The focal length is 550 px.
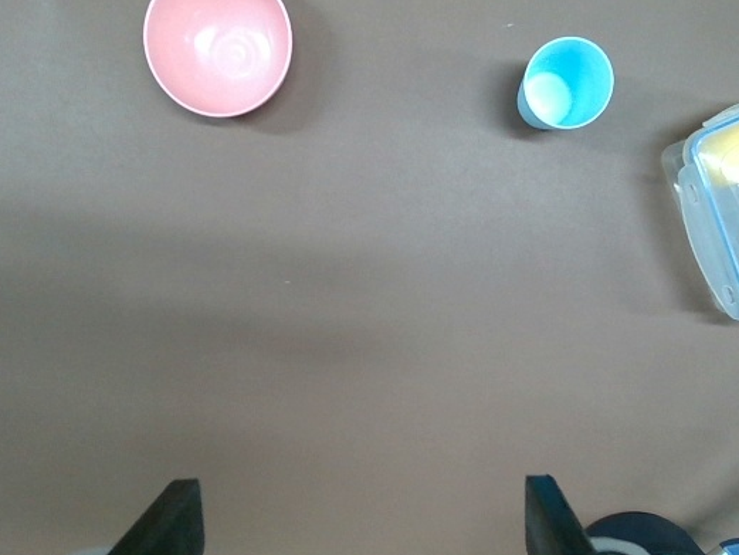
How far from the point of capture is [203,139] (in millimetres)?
564

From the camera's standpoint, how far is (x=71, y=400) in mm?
612

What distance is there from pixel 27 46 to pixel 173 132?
0.16 m

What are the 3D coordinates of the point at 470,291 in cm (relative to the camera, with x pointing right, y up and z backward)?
(10.5, -1.5, -56.8)

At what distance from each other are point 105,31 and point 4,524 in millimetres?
549

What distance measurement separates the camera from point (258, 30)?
0.53m

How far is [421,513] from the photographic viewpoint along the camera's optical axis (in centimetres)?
60.5

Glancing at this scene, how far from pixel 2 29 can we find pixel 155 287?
291 mm

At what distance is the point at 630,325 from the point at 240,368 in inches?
16.38

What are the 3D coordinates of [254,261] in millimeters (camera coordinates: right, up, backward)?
(-118, 16, -577)

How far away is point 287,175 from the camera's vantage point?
0.56m

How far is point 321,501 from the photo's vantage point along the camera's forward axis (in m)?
0.61

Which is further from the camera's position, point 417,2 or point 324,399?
point 324,399

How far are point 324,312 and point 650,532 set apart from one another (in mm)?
414

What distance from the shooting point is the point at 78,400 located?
2.007 ft

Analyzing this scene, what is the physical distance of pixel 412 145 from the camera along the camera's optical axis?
1.808 feet

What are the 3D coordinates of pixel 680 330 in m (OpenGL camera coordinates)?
(0.328, -0.056, -0.558)

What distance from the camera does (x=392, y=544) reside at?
0.61 meters

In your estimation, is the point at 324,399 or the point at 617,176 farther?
the point at 324,399

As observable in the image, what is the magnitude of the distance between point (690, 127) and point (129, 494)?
715 millimetres

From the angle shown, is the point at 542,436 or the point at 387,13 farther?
the point at 542,436
